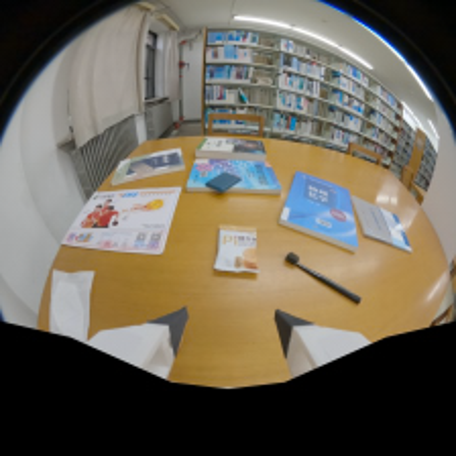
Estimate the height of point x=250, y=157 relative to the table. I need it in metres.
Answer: 0.018 m
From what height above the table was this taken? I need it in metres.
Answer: 0.267 m
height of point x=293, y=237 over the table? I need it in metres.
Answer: 0.000 m
